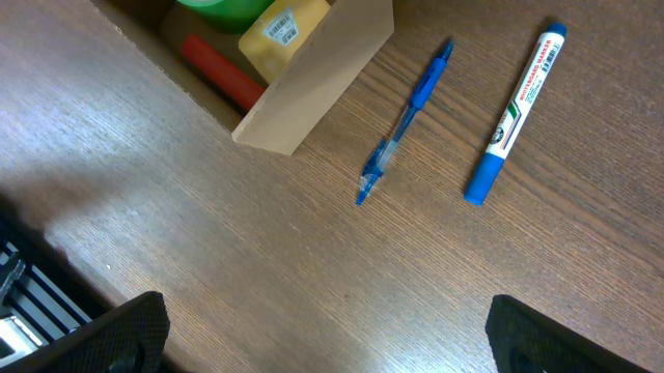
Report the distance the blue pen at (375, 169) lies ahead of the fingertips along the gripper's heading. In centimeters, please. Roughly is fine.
18 cm from the fingertips.
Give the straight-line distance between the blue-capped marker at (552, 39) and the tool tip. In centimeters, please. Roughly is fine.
25 cm from the fingertips.
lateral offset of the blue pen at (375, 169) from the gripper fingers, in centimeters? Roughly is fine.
It's 4 cm right.
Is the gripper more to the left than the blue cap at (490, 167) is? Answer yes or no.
yes
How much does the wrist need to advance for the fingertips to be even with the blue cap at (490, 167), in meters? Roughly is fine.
Around 0.16 m to go.
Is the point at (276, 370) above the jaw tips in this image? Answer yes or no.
No.
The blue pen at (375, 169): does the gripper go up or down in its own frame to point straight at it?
Go down.
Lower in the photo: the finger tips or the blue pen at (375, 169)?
In the photo, the finger tips appear lower than the blue pen at (375, 169).
